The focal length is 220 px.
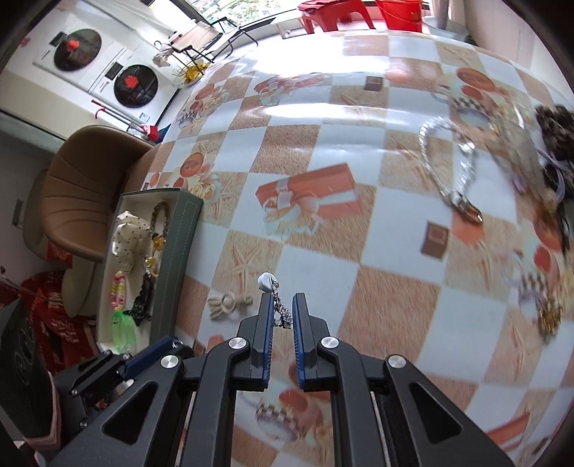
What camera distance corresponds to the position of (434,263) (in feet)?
0.427

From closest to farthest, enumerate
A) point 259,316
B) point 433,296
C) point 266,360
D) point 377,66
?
1. point 266,360
2. point 259,316
3. point 433,296
4. point 377,66

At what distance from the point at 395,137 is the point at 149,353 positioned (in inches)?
10.79

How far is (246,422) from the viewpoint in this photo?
0.534 ft

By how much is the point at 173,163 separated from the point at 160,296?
0.706 feet

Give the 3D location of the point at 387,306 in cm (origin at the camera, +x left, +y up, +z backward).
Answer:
(-7.6, -4.4, -14.0)

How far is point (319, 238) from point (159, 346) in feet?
0.516

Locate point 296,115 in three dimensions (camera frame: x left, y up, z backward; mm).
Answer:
(-17, 143, -213)

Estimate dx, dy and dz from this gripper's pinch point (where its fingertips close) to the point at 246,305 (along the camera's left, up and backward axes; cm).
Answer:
(3.2, -1.8, -6.2)

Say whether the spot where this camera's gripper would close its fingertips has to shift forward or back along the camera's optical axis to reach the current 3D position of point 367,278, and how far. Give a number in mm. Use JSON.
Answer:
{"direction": "forward", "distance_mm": 22}

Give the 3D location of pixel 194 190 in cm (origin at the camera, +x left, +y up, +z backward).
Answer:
(11.1, 6.9, -26.1)

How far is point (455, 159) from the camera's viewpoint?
0.131m

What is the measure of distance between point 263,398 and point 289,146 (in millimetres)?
244

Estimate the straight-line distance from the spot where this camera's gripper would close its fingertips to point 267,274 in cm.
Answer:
2.1

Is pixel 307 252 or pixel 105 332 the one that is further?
pixel 105 332

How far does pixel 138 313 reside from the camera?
241 mm

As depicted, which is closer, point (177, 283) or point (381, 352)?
point (381, 352)

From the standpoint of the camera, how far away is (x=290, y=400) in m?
0.153

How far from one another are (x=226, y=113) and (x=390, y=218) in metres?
0.265

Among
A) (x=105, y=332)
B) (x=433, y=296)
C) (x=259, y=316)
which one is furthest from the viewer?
(x=105, y=332)

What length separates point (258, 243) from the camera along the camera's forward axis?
7.88 inches

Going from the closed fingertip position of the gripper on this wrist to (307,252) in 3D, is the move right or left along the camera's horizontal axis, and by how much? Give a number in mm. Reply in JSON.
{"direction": "right", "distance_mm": 20}

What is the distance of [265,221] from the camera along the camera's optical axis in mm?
202

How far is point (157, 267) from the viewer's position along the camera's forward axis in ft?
0.847

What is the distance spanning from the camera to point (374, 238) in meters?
0.155

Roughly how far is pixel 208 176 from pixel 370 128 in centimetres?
19.3

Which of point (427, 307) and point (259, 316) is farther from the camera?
point (427, 307)
